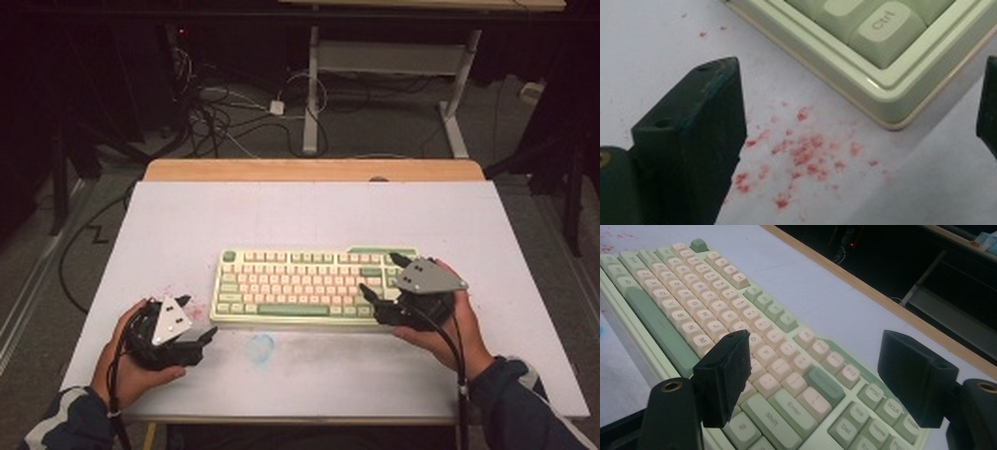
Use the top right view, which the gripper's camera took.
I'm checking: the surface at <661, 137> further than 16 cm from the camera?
No
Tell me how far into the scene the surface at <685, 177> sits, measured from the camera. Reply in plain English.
8.0 cm or so.
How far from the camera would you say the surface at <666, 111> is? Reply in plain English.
8.3 cm, roughly.
